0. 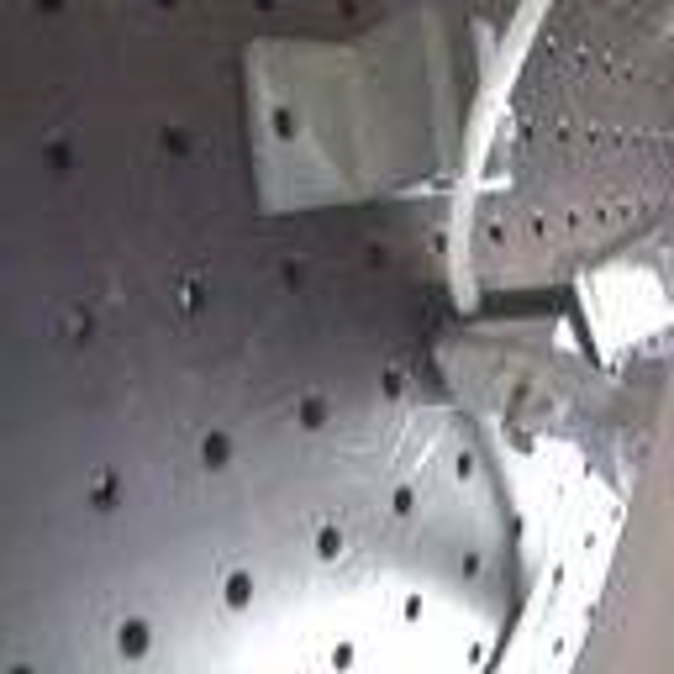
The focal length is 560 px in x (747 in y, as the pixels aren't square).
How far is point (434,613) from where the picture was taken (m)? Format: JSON {"result_m": 0.150}
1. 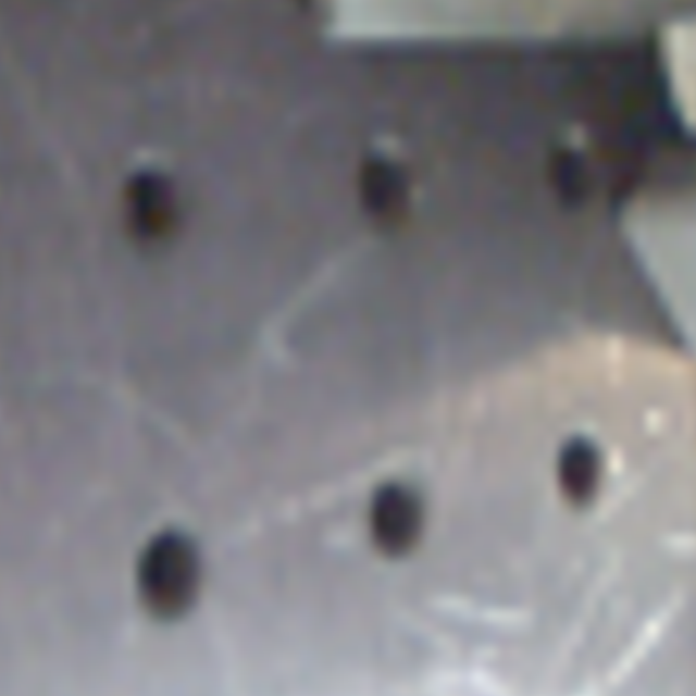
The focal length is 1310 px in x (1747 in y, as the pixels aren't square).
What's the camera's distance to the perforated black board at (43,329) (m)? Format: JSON {"result_m": 0.106}
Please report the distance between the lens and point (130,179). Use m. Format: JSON {"result_m": 0.112}
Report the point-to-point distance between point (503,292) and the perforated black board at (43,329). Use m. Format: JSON {"result_m": 0.049}
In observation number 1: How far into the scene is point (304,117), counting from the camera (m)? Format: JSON {"result_m": 0.118}
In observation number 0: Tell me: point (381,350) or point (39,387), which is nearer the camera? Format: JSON {"result": "point (39,387)"}
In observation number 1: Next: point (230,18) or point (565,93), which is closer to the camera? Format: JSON {"result": "point (230,18)"}
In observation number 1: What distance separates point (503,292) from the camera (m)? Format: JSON {"result_m": 0.132}
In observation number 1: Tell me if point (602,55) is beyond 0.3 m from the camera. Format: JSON {"result": false}
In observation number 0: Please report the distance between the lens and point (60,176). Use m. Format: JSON {"result_m": 0.091}
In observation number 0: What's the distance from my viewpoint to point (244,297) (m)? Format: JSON {"result_m": 0.115}
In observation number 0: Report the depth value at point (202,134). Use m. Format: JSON {"result_m": 0.108}
